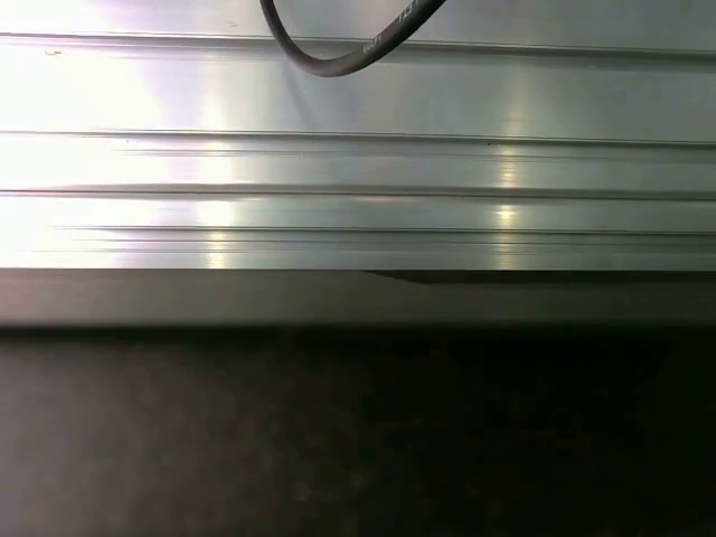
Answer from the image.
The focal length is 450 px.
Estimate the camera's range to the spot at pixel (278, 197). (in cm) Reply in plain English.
Along the camera's viewing axis, the spot at pixel (278, 197) is 23.7 cm out.
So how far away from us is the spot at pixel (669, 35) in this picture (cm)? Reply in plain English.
The spot at pixel (669, 35) lies at roughly 19.9 cm from the camera.
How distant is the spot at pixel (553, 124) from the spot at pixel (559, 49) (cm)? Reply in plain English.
The straight-line distance between the spot at pixel (559, 49) and the spot at pixel (553, 124) is 3.6 cm.
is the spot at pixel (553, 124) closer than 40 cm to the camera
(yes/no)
Yes.
